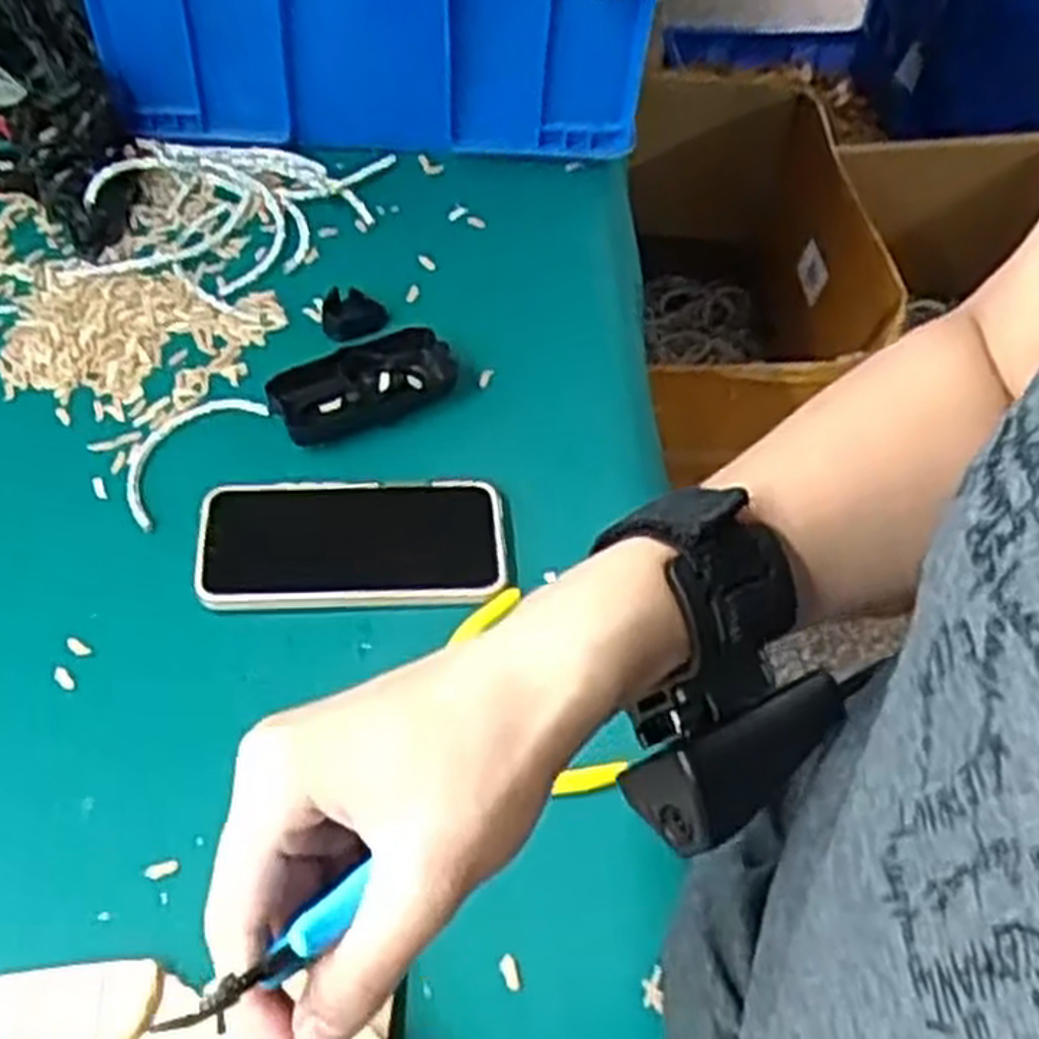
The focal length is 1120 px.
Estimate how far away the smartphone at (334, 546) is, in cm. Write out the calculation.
Edges: (196, 552), (509, 544)
True size across the view: about 17.0 cm
Apparent size = sqrt((509 - 196)^2 + (552 - 544)^2) = 313 px
Distance from the camera = focal length * true size / apparent size = 1120 * 17.0 / 313 = 60.8 cm
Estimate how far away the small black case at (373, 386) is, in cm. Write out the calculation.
Edges: (274, 414), (455, 356)
True size across the view: about 11.5 cm
Apparent size = sqrt((455 - 274)^2 + (414 - 356)^2) = 190 px
Distance from the camera = focal length * true size / apparent size = 1120 * 11.5 / 190 = 67.8 cm
